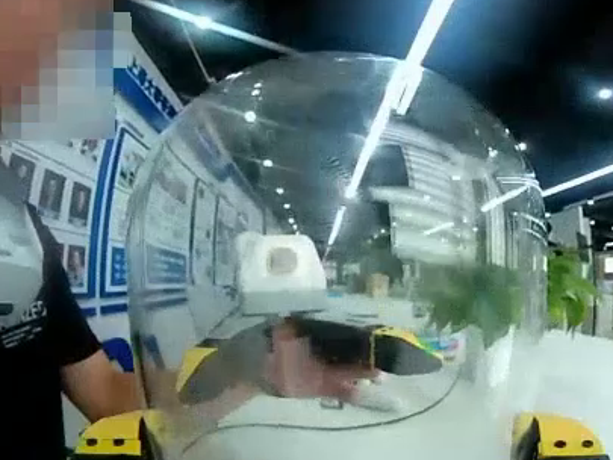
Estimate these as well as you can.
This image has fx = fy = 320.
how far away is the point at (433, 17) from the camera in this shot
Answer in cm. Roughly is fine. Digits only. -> 162
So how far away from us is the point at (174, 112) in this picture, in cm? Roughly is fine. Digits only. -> 265
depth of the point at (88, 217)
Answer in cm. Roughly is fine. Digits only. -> 154
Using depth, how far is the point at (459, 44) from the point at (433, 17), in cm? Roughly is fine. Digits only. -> 68
